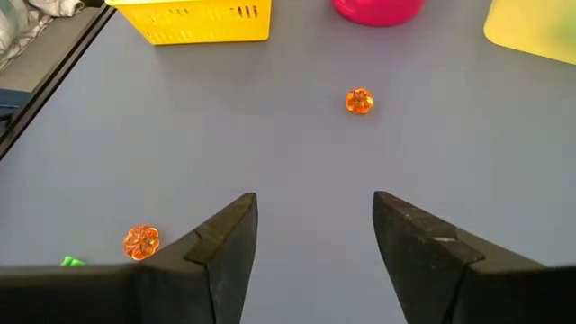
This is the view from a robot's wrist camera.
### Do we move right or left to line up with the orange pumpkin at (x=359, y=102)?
Right, that's it.

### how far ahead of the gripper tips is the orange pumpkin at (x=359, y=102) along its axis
Looks like 15.6 centimeters.

